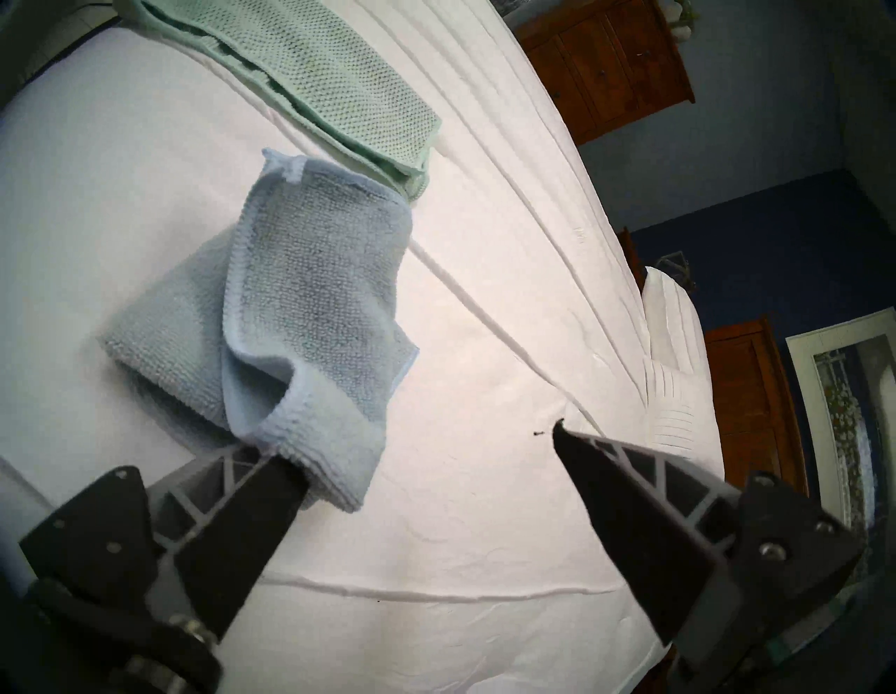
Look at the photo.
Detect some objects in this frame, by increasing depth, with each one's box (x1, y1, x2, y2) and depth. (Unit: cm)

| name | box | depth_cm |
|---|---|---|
| green cloth | [114, 0, 440, 200] | 20.4 |
| white pillow | [645, 357, 724, 478] | 90.8 |
| white pillow | [642, 267, 710, 382] | 122.0 |
| wooden dresser | [514, 0, 694, 144] | 132.5 |
| wooden dresser | [705, 318, 808, 494] | 135.5 |

